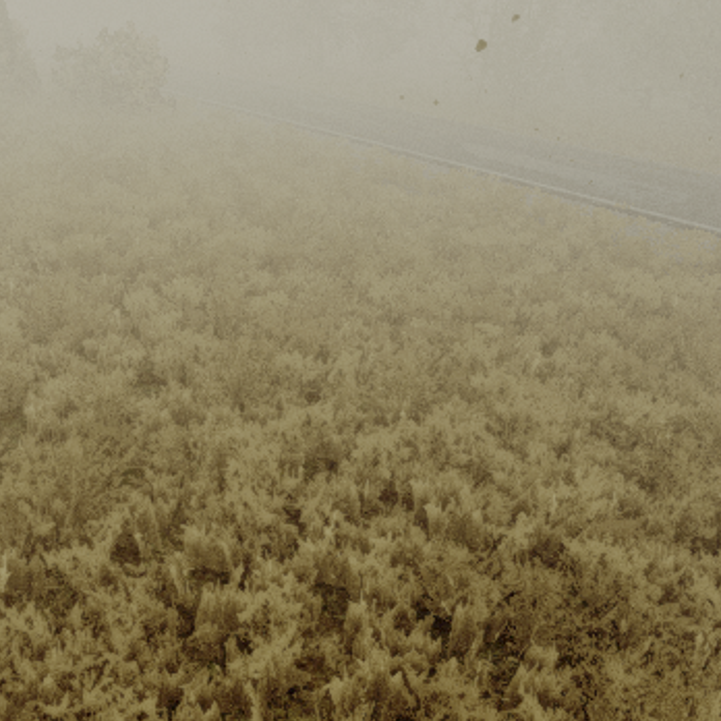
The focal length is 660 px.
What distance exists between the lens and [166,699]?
4020mm

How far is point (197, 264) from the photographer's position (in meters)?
9.24

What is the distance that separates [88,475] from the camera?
16.3 feet

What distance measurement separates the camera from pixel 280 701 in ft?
13.8

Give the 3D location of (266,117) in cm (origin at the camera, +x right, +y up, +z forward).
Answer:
(-340, 869, 2279)

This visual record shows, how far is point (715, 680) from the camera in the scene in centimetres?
465

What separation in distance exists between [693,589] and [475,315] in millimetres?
4429

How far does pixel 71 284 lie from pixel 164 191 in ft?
16.3

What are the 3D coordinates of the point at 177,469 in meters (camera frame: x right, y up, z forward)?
(-1.67, -0.96, 5.91)

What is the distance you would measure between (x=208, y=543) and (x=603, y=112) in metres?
33.0

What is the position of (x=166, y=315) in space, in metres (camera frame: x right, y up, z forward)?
(-2.36, 0.55, 7.80)

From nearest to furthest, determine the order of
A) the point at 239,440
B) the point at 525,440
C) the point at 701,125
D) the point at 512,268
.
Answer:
the point at 239,440, the point at 525,440, the point at 512,268, the point at 701,125

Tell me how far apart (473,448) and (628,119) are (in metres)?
28.8

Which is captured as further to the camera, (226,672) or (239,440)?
(239,440)

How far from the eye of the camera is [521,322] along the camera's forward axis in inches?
390

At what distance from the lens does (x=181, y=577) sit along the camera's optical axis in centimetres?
483

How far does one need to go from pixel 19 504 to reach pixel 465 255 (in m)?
8.11

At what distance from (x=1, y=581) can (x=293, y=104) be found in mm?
23969

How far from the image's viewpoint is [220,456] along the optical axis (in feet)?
19.3

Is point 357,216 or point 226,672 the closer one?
point 226,672

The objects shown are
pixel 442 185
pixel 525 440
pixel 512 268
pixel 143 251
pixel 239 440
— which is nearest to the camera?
pixel 239 440

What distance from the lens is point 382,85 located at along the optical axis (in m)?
34.1

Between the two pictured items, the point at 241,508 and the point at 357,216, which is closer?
the point at 241,508
